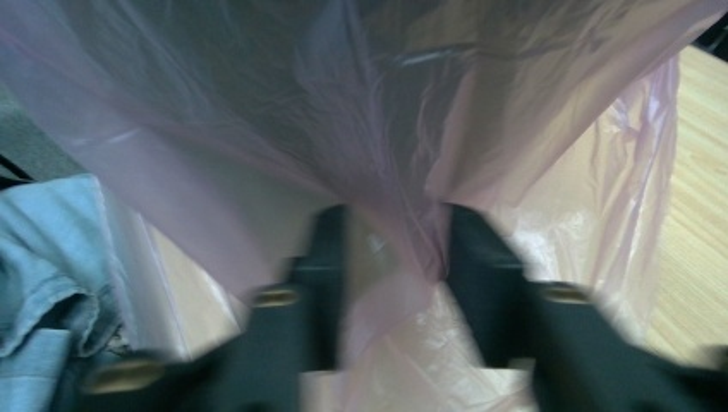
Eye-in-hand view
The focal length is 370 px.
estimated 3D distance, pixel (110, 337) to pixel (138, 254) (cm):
5
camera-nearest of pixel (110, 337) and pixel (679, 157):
pixel (110, 337)
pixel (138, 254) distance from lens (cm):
25
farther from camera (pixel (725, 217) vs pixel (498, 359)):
pixel (725, 217)
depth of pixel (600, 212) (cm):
27
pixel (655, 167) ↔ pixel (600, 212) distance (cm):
8
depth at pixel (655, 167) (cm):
30
